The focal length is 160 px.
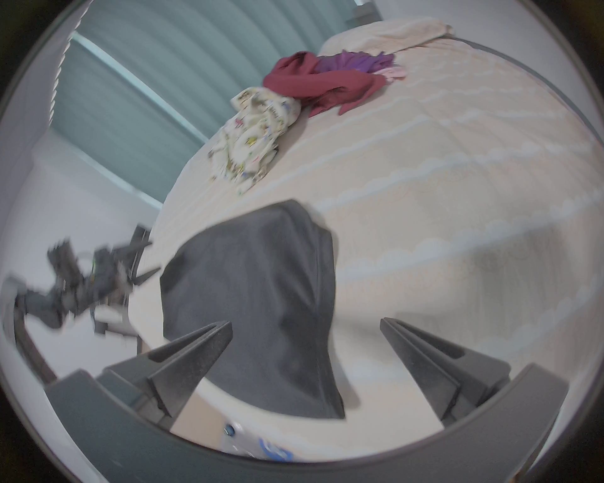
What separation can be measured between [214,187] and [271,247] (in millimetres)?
368

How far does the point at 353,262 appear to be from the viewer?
0.439 feet

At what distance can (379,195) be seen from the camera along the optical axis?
0.14 meters

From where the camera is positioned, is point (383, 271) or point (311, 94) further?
point (311, 94)

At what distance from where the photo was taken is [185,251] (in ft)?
0.87

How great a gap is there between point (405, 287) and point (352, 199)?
97 millimetres

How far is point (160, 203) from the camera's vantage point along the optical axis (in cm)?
210.3

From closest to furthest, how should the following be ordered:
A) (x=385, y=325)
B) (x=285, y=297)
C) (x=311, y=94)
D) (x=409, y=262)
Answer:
(x=385, y=325) < (x=409, y=262) < (x=285, y=297) < (x=311, y=94)

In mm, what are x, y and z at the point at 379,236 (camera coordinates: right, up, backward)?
(66, 4, -130)

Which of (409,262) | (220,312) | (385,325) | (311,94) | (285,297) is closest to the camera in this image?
(385,325)

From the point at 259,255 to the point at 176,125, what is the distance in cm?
197.9

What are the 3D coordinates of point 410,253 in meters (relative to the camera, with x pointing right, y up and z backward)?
(0.084, -0.009, -0.111)

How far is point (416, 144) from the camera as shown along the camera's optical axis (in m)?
0.14

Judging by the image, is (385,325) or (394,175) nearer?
(385,325)

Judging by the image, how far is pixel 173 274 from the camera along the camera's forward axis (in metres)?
0.26

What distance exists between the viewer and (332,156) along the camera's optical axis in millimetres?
203

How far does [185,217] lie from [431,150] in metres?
0.63

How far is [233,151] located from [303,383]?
1.211 ft

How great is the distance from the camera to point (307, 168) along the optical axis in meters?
0.22

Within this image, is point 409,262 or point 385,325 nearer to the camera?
point 385,325

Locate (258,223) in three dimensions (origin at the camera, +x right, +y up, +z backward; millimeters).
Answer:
(-49, 22, -182)

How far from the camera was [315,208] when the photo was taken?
0.18 metres

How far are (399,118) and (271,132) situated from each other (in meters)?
0.20
